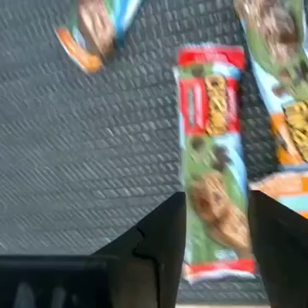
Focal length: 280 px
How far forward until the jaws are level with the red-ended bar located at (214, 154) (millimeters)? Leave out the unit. 56
